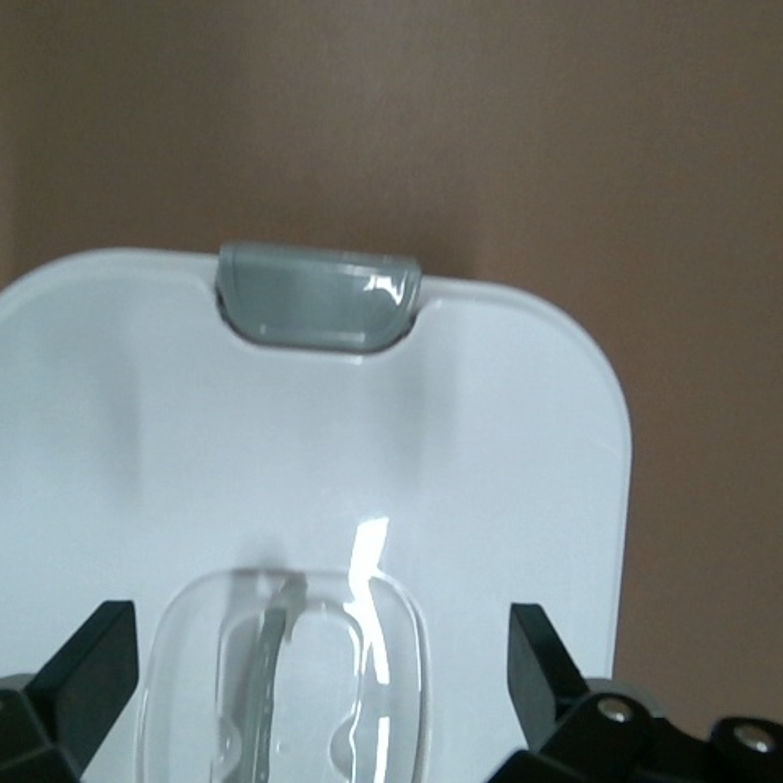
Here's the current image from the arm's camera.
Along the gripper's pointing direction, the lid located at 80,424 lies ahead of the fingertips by 4 cm.
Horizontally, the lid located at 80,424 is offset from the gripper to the left.
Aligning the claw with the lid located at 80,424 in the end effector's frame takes 8 cm to the left and 5 cm up.
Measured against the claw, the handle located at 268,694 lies left.
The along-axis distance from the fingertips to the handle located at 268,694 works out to 5 cm.
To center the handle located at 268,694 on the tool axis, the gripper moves 2 cm to the left and 4 cm down.
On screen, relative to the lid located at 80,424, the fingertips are lower.
